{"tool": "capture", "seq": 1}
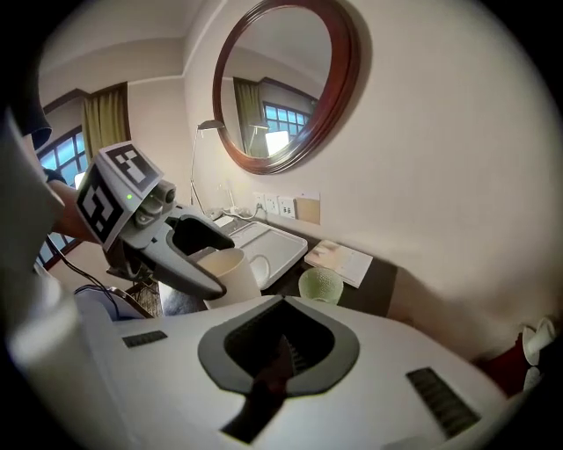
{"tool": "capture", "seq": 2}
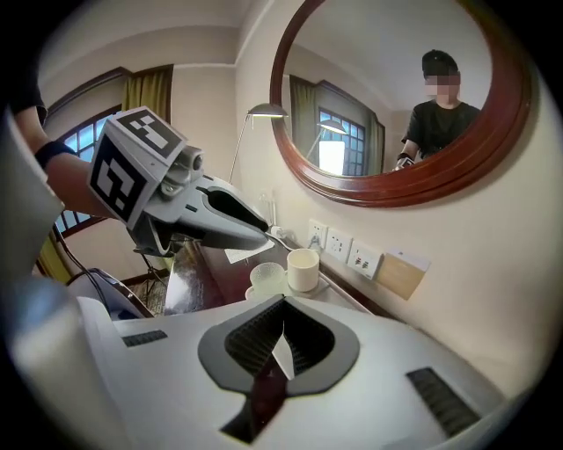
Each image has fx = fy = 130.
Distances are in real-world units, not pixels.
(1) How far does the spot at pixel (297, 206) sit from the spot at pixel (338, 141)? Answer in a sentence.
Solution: Taking depth into account, the spot at pixel (338, 141) and the spot at pixel (297, 206) are 11.8 inches apart.
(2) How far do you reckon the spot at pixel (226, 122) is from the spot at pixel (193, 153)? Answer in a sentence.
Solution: distance from the spot at pixel (226, 122) to the spot at pixel (193, 153) is roughly 52.1 inches
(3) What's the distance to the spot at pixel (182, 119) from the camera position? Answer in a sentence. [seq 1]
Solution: The distance between the lens and the spot at pixel (182, 119) is 36.9 inches.
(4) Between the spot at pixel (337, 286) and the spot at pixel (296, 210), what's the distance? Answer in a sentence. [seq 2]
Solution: As the crow flies, the spot at pixel (337, 286) to the spot at pixel (296, 210) is 13.5 inches.
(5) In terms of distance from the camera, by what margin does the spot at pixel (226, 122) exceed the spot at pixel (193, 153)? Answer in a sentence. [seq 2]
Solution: The additional distance from the camera to the spot at pixel (226, 122), beyond the spot at pixel (193, 153), is 34.6 inches.
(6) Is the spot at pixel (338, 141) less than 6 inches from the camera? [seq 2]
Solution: no
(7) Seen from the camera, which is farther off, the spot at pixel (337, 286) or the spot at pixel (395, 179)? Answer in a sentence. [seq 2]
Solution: Checking the spot at pixel (337, 286) against the spot at pixel (395, 179), the farther from the camera turns out to be the spot at pixel (337, 286).
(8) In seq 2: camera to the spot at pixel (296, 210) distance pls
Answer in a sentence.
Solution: The distance from the camera to the spot at pixel (296, 210) comes out to 22.3 inches.
